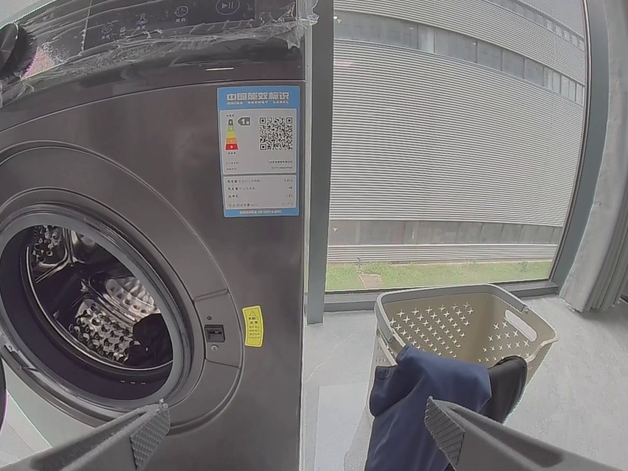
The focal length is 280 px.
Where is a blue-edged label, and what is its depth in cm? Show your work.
Location: (258, 148)
Opposite edges: (219, 151), (299, 150)
Apparent span = sqrt((299 - 219)^2 + (151 - 150)^2) = 80 px
True span ≈ 6.6 cm
Depth = focal length * true span / apparent span = 280 * 6.6 / 80 = 23.1 cm
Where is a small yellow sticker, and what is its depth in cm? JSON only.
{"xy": [251, 327], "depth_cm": 28.8}
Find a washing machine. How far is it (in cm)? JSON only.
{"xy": [131, 136], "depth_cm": 20.2}
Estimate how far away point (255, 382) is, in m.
0.327
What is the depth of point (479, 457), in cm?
6.3
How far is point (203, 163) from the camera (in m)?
0.216
